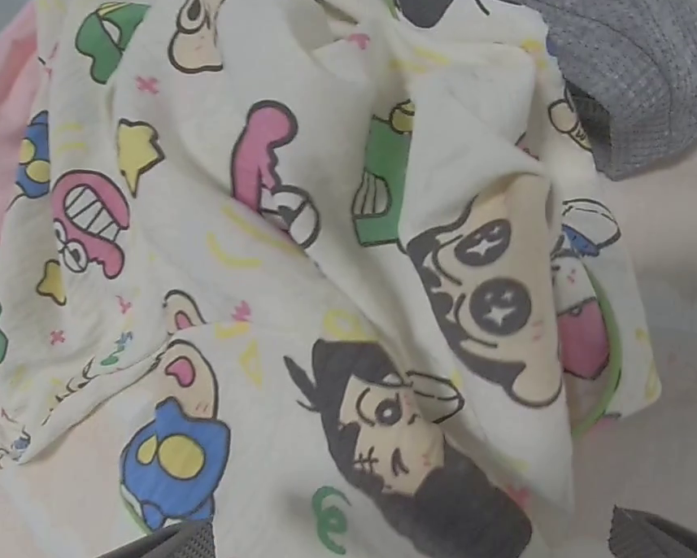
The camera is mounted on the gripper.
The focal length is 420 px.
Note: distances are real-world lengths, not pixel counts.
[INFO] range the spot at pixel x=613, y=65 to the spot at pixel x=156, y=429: 16.6 cm
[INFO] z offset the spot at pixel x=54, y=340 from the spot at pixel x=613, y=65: 9.7 cm
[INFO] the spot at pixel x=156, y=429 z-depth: 12.3 cm
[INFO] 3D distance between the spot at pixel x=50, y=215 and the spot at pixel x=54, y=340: 6.0 cm
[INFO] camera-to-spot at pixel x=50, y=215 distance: 18.3 cm
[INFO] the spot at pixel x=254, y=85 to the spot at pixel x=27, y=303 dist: 16.8 cm
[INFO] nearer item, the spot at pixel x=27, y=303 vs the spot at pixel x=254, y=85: The spot at pixel x=254, y=85
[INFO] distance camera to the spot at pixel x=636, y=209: 11.3 cm
